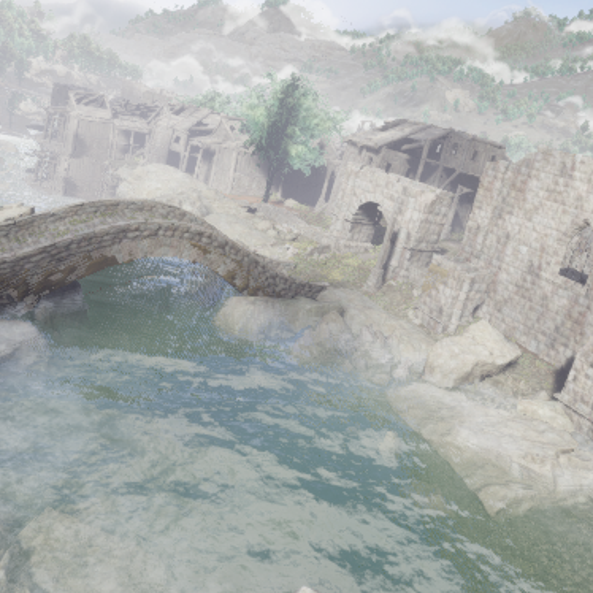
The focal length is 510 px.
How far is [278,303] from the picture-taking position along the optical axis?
27136 mm

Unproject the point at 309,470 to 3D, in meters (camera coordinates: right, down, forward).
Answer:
(0.51, 5.48, 17.04)

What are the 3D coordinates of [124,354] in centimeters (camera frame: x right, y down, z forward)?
(-688, 221, 2148)

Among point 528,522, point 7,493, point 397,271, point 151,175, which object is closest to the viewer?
point 7,493

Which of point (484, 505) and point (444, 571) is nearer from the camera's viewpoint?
point (444, 571)

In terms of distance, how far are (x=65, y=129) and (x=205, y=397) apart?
72.3 m

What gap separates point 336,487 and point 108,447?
702 cm

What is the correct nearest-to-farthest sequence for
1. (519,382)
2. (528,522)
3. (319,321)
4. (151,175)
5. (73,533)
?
(73,533), (528,522), (519,382), (319,321), (151,175)

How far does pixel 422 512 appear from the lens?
15889 mm

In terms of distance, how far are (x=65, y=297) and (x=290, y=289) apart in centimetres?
1125

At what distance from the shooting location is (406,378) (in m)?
22.2

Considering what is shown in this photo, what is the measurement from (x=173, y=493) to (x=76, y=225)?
45.0 ft

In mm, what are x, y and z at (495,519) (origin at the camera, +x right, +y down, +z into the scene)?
(6122, 6696, 15889)

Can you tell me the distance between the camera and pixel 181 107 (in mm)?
69061

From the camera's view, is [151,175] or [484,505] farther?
[151,175]

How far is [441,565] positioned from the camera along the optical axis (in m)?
14.2

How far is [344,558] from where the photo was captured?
14019 mm

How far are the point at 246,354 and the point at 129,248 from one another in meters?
6.93

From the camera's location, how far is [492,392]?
21995 mm

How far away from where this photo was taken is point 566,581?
14.1 metres

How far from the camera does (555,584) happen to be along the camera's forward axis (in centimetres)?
1396

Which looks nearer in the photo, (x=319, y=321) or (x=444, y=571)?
(x=444, y=571)

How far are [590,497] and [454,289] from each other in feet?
36.5
